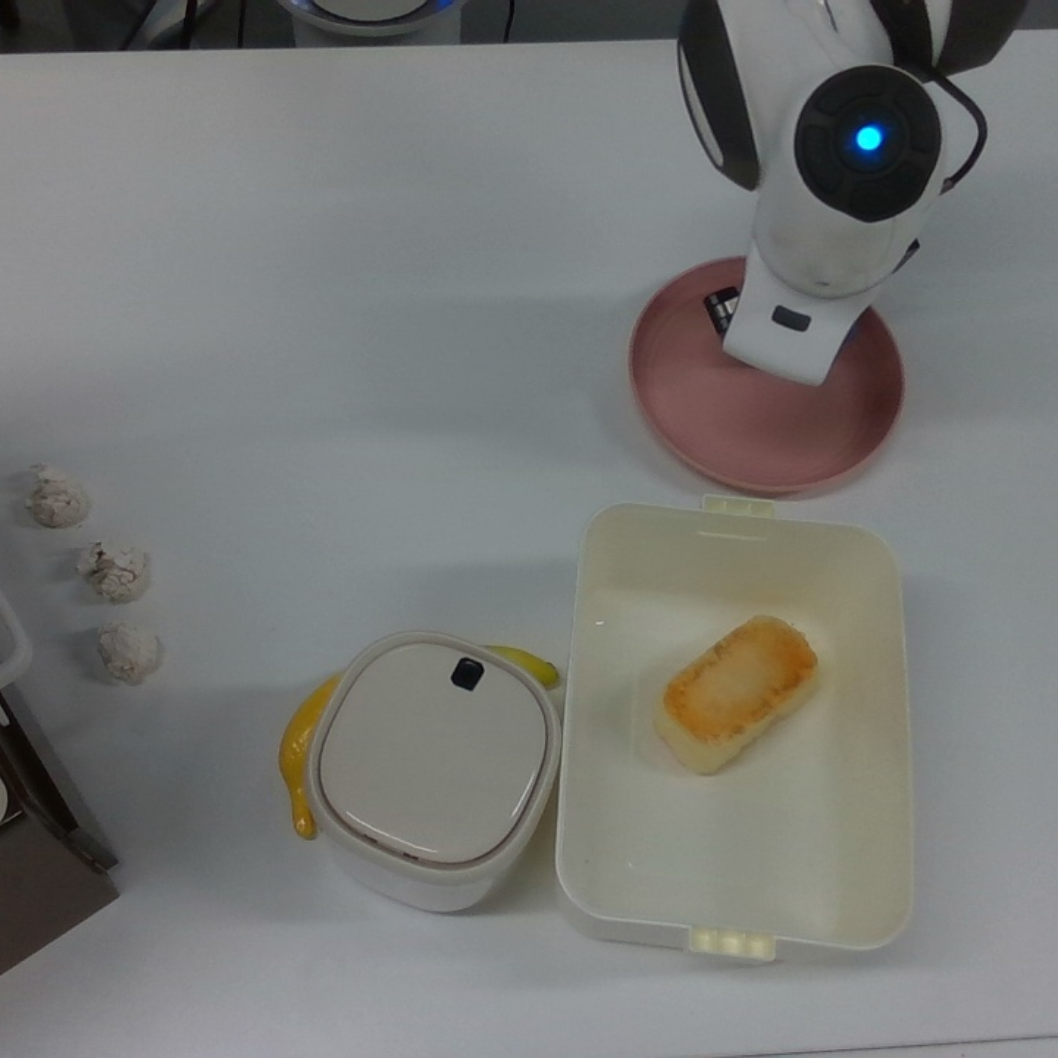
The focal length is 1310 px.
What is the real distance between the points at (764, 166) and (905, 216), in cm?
7.6
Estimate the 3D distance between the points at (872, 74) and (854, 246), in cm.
8.1
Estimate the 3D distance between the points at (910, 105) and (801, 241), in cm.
8.3
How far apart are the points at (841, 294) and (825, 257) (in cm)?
7.6
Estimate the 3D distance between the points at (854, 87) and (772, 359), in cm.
18.7
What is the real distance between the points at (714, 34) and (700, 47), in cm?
1.0
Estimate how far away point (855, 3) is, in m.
0.657
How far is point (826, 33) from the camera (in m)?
0.645
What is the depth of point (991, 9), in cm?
66.2
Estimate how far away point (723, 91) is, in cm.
67.6
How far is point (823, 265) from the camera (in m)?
0.687
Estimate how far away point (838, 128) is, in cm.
62.2
